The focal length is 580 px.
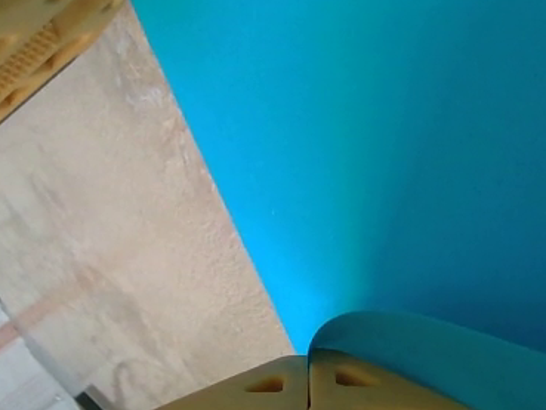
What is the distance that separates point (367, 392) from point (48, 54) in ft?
0.216

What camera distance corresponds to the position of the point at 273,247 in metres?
0.110

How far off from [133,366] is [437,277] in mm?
238

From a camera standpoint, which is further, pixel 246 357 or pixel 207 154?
pixel 246 357

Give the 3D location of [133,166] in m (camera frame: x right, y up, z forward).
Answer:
(-0.034, 0.009, 0.144)

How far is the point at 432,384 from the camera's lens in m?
0.076

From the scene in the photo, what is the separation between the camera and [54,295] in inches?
13.88

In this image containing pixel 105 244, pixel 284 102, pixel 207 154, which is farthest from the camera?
pixel 105 244

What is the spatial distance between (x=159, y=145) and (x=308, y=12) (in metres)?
0.065

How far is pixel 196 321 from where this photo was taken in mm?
176

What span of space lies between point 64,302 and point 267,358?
217mm

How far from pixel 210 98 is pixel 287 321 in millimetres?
53

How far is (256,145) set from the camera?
0.311 ft

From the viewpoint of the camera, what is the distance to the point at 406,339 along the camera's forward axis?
77 millimetres

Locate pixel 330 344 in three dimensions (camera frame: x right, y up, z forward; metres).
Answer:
(0.009, -0.021, 0.089)

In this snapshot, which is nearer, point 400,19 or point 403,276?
point 400,19

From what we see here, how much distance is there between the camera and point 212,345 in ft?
0.585

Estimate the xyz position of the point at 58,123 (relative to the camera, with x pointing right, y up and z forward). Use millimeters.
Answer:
(-61, 23, 169)

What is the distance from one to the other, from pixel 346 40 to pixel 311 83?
1.0 centimetres

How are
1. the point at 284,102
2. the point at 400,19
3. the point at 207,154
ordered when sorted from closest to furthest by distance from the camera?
the point at 400,19 < the point at 284,102 < the point at 207,154

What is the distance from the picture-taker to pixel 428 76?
0.062m

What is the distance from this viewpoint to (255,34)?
0.080 meters

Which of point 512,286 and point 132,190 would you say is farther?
point 132,190
